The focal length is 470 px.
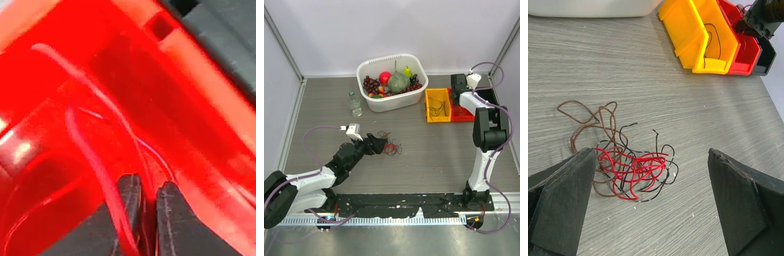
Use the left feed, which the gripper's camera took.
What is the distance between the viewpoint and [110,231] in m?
0.100

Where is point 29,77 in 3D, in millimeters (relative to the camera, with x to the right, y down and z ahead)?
(-35, -18, 166)

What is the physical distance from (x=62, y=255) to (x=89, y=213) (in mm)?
117

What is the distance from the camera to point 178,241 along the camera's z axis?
92mm

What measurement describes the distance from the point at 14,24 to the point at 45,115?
72mm

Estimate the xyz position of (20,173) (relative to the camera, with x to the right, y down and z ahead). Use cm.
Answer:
(-4.6, 2.0, 20.1)

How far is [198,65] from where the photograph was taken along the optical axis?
131 millimetres

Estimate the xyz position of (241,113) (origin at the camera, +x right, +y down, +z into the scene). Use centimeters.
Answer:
(3.2, -0.4, 13.0)

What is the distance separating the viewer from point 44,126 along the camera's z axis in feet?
0.662

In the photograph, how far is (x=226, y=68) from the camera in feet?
0.429

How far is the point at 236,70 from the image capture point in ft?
0.427

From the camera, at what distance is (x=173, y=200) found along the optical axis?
0.119 m

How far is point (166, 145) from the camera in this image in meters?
0.198

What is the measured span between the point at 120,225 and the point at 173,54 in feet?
0.183

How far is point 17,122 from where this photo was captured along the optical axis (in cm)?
19.9

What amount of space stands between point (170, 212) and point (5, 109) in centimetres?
9.1

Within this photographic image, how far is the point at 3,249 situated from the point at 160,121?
8.6cm
